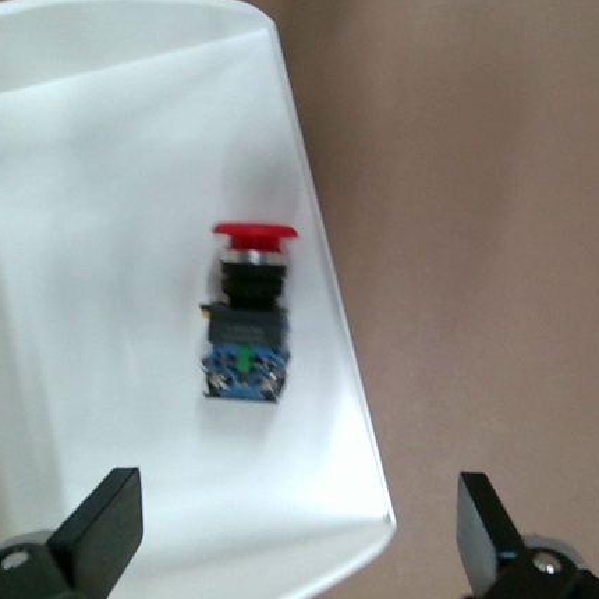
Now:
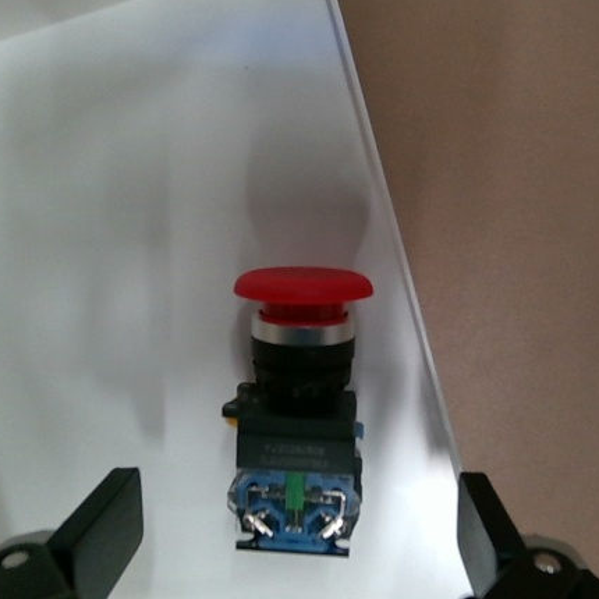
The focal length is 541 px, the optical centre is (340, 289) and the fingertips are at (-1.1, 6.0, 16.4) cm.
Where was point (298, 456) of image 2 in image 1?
[246, 334]
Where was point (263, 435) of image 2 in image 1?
[225, 320]
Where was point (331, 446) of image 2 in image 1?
[267, 328]
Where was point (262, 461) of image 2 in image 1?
[223, 337]
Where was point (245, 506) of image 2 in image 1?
[211, 368]
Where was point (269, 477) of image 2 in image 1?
[227, 348]
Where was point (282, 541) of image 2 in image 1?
[234, 392]
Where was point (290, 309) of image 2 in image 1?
[245, 242]
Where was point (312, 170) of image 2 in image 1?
[265, 167]
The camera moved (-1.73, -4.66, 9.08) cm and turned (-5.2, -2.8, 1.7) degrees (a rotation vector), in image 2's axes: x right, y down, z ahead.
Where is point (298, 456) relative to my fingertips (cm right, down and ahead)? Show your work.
In image 1: (246, 334)
Lens distortion: small
Corrected for the turn = (246, 334) rotated by (5.2, 2.8, -1.7) degrees = (274, 287)
Disparity in y = 287 − 456 = -169 px
Pixels from centre = 287 − 289 = -2 px
Depth = (focal length × move down − pixels from centre × move ahead) ÷ disparity = (541 × (-4.66) − (-2) × 9.08) ÷ (-169) = (-2521.06 − (-18.16)) ÷ (-169) = -2502.9 ÷ (-169) = 14.8 cm
Right of the camera = (x − centre x) × depth ÷ focal length = (298 − 340) × 14.8 ÷ 541 = -1.1 cm
Down from the camera = (y − centre y) × depth ÷ focal length = (456 − 289) × 14.8 ÷ 541 = 4.6 cm
Offset = (right, down, depth) − fingertips = (-1.1, 4.6, 14.8) − (-1.1, 6.0, 16.4) = (0.0, -1.4, -1.6) cm
Between the fingers? maybe
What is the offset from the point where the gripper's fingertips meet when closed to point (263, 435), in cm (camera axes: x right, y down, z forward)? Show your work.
In image 1: (225, 320)
Lens distortion: small
Corrected for the turn = (225, 320) rotated by (5.2, 2.8, -1.7) degrees = (253, 274)
Disparity in y = 274 − 435 = -161 px
Pixels from centre = 274 − 289 = -15 px
Depth = (focal length × move down − pixels from centre × move ahead) ÷ disparity = (541 × (-4.66) − (-15) × 9.08) ÷ (-161) = (-2521.06 − (-136.2)) ÷ (-161) = -2384.86 ÷ (-161) = 14.8 cm
Right of the camera = (x − centre x) × depth ÷ focal length = (263 − 340) × 14.8 ÷ 541 = -2.1 cm
Down from the camera = (y − centre y) × depth ÷ focal length = (435 − 289) × 14.8 ÷ 541 = 4.0 cm
Offset = (right, down, depth) − fingertips = (-2.1, 4.0, 14.8) − (-1.1, 6.0, 16.4) = (-1.0, -2.0, -1.6) cm
Between the fingers? no
